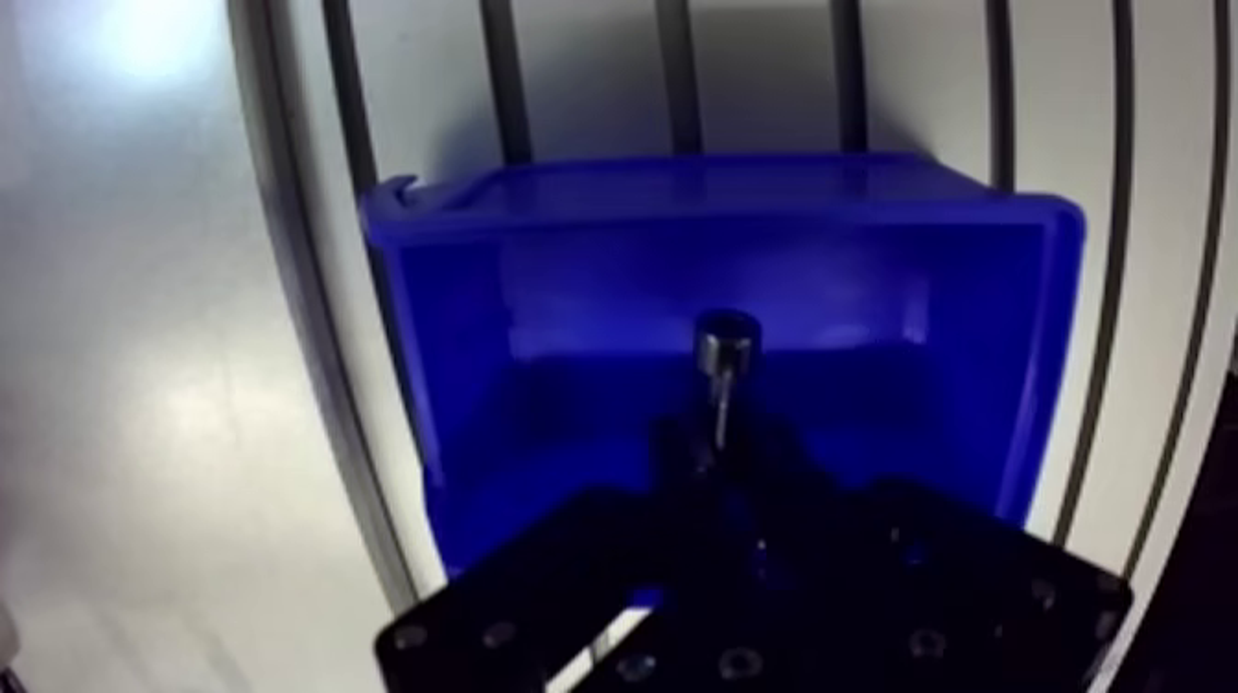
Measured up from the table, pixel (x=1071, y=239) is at 7.1 centimeters.
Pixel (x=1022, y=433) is 6.8 centimeters above the table.
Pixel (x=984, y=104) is 0.0 centimeters above the table.
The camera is 20.0 centimeters above the table.
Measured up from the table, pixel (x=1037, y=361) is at 6.8 centimeters.
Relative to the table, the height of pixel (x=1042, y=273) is 6.6 centimeters.
